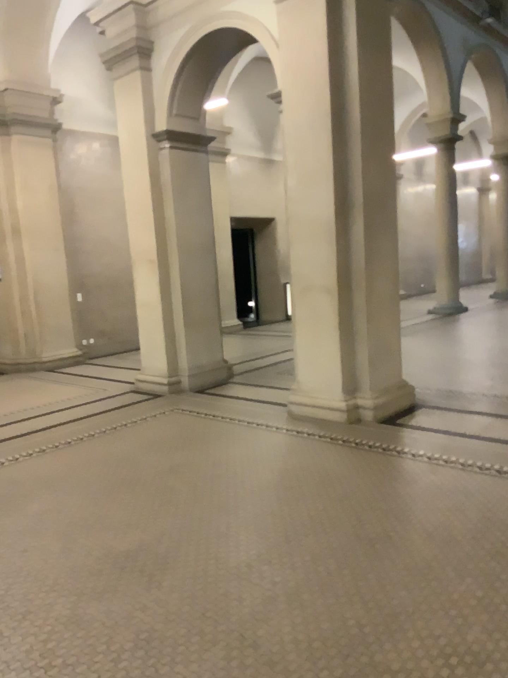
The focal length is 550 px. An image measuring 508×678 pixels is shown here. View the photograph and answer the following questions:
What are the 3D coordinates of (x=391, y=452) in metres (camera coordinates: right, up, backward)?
(1.09, -0.96, -4.36)

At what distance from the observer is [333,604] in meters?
2.48

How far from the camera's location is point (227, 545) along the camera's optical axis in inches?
120

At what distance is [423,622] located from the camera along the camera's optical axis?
2316 mm

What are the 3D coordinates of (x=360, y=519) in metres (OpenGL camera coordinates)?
(0.63, -1.10, -3.25)

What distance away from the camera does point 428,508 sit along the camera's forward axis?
332 cm

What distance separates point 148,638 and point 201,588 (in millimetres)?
394

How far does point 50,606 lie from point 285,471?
6.30 feet

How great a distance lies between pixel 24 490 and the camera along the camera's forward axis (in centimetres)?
401

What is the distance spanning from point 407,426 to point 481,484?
1.27 meters

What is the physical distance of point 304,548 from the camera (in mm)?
2973

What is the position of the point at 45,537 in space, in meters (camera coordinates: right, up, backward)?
(-1.24, -1.23, -3.29)

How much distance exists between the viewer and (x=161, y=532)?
10.7ft

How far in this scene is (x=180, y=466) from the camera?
14.1ft

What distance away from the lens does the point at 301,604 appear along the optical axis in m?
2.49
